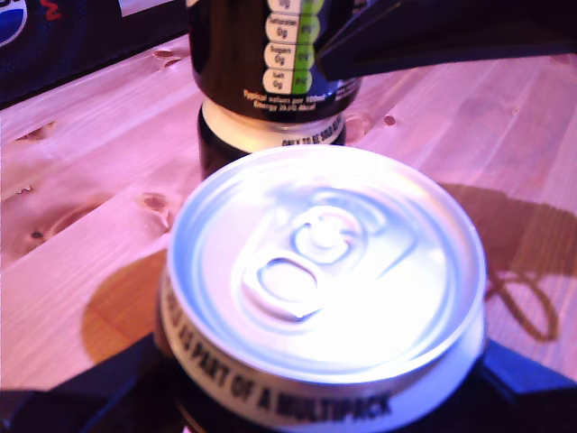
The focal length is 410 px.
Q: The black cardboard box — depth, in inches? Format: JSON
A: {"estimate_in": 12.2}
